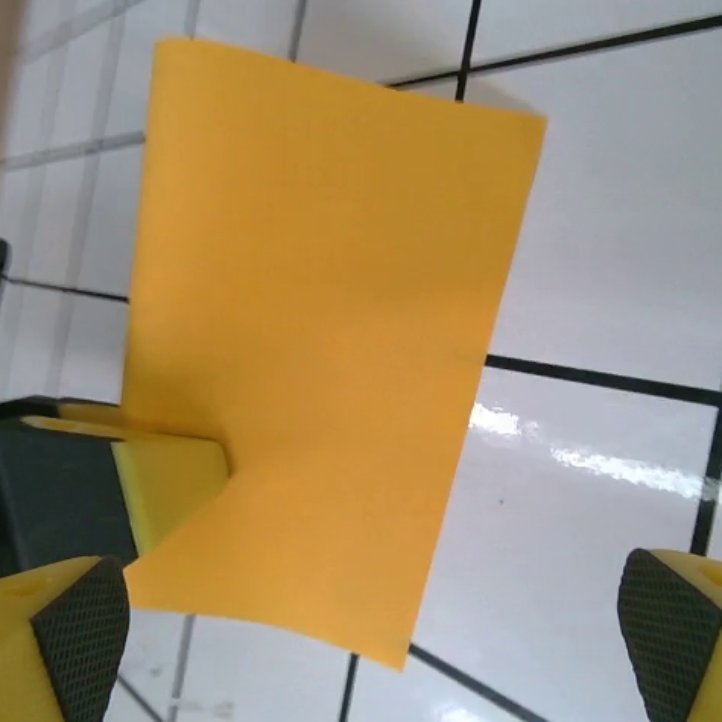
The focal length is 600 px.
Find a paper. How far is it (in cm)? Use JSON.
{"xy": [332, 216], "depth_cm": 20.3}
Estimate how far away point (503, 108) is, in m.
0.20
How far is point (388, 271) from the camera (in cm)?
20.6
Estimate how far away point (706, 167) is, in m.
0.16
